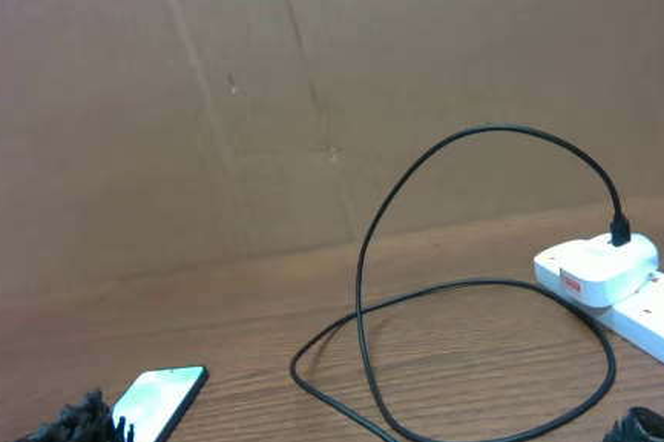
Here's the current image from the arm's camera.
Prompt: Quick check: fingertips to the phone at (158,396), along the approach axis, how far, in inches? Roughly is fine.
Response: 11 inches.

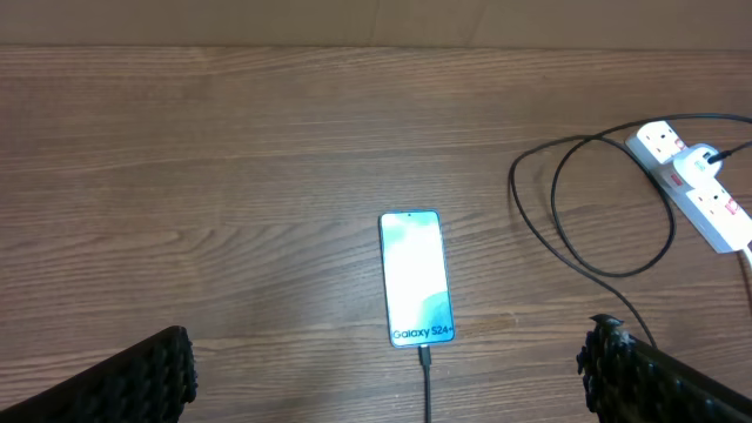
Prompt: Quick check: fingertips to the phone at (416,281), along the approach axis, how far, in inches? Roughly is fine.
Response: 12 inches.

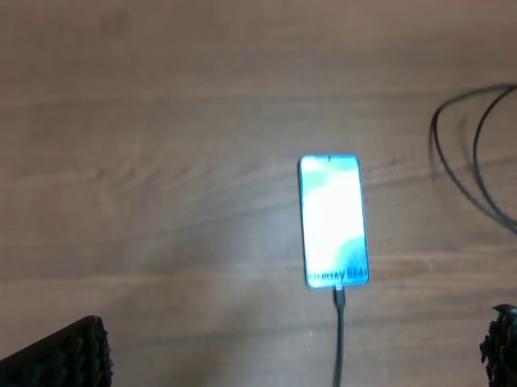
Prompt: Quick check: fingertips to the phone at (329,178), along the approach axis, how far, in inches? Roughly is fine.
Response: 14 inches.

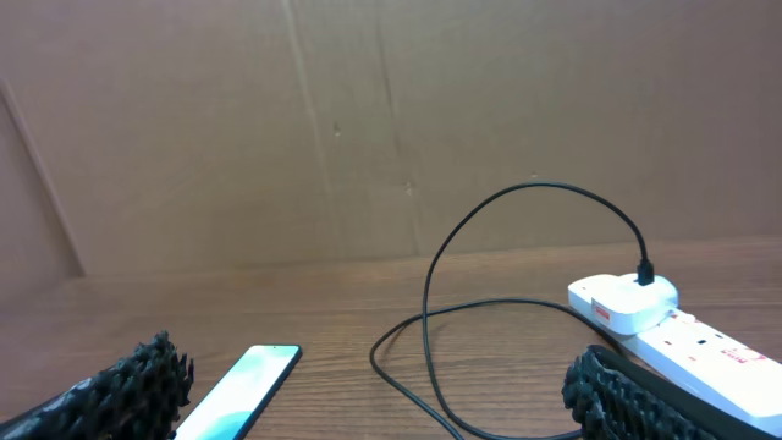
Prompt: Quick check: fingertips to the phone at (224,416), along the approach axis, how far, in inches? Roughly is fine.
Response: 8 inches.

